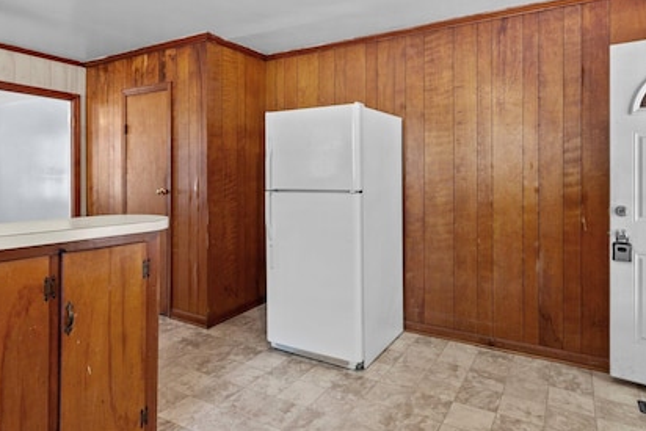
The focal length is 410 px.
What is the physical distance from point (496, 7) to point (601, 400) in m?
2.58

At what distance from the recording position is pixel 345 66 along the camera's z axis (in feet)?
11.6

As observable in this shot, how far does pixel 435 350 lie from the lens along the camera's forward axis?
311 centimetres

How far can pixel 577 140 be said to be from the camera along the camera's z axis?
2677mm

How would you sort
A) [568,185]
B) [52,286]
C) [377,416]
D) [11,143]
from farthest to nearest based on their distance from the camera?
1. [11,143]
2. [568,185]
3. [377,416]
4. [52,286]

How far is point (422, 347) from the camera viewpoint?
10.4 feet

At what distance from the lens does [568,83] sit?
2.67 meters

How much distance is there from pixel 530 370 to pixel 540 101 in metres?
1.81

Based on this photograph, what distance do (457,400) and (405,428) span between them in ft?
1.39

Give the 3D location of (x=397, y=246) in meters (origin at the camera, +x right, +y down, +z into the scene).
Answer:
(0.59, 0.23, 3.28)

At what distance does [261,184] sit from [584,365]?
3.00m

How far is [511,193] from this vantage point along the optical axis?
294cm

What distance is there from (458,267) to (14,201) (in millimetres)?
5147

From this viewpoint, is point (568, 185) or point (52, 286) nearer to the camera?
point (52, 286)

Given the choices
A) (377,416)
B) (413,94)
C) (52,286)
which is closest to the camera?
(52,286)

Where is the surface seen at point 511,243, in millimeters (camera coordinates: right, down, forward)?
(1374, 188, 2981)

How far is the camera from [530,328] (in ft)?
9.77

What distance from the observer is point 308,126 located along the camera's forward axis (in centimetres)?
278

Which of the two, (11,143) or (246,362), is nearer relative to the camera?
(246,362)

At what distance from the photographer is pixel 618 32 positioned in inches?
98.9

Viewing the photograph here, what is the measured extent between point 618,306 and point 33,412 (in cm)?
296

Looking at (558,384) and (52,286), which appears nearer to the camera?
(52,286)

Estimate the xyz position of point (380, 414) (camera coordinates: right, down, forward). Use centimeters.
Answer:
(31, 105, 234)
